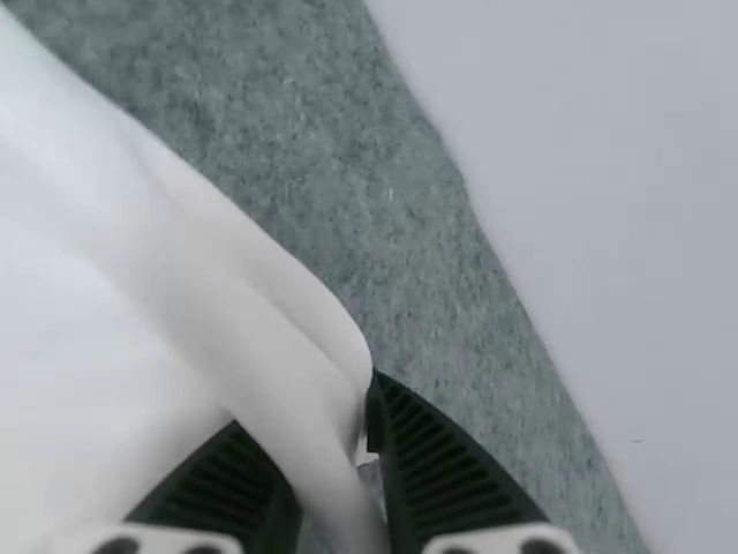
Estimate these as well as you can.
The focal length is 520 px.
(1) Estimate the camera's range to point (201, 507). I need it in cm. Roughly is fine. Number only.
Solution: 8
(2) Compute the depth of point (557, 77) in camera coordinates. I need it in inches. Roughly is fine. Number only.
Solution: 8
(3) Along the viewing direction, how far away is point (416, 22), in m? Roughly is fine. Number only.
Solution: 0.19
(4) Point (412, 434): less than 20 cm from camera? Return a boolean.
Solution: True
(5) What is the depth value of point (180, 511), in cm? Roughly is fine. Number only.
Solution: 8
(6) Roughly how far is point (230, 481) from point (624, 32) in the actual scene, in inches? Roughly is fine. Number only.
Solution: 7
